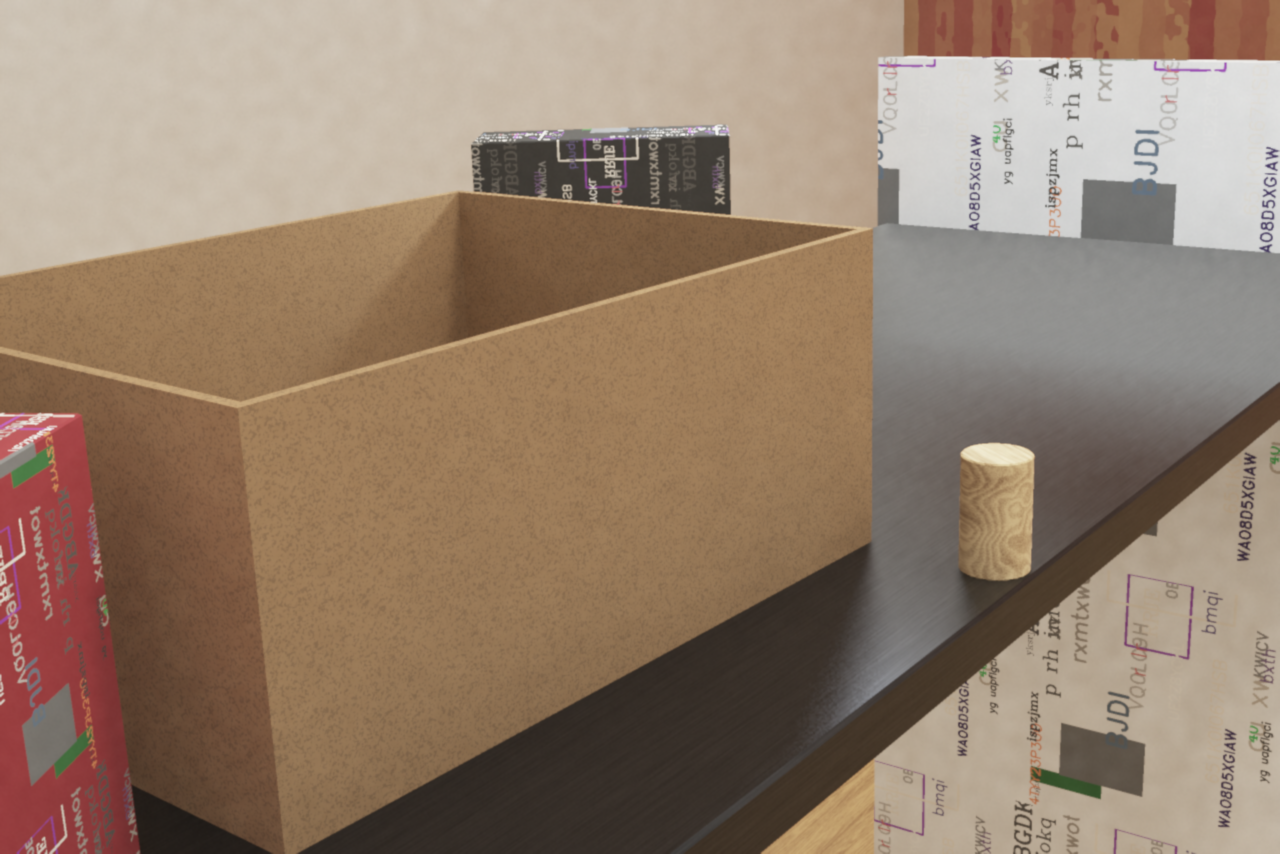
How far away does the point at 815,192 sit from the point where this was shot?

about 523.7 cm

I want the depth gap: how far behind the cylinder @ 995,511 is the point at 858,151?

about 447.2 cm

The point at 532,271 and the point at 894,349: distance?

about 40.5 cm

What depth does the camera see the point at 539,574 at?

about 68.9 cm

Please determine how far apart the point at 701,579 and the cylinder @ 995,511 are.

about 15.8 cm

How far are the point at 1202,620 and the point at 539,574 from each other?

about 126.5 cm

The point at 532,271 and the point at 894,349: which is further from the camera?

the point at 894,349

